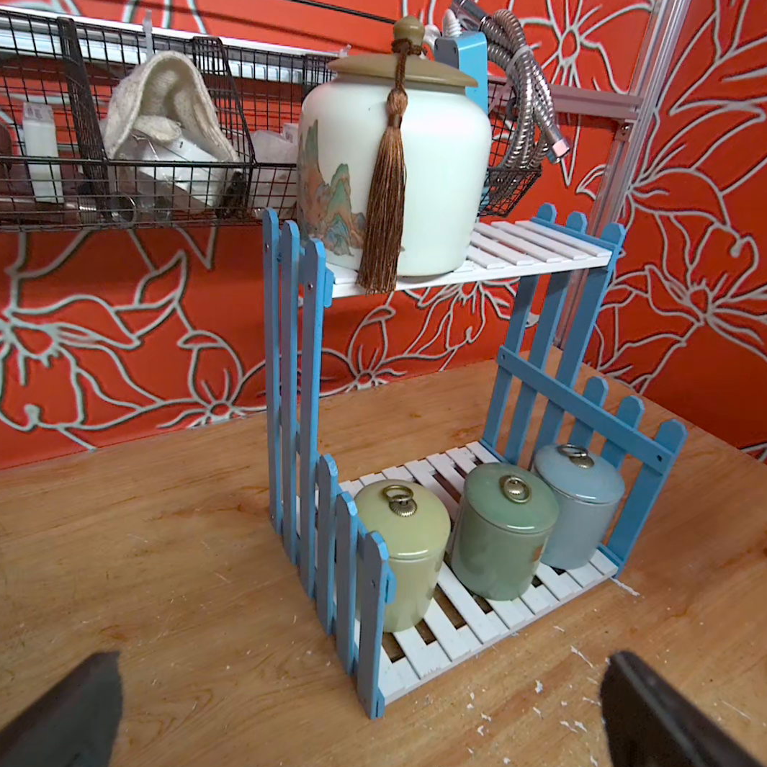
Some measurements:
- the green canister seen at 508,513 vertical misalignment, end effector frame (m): 0.17 down
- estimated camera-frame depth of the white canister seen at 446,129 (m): 0.28
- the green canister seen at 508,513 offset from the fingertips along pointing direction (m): 0.25
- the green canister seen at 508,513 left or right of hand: right
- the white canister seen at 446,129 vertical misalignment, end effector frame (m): 0.09 up
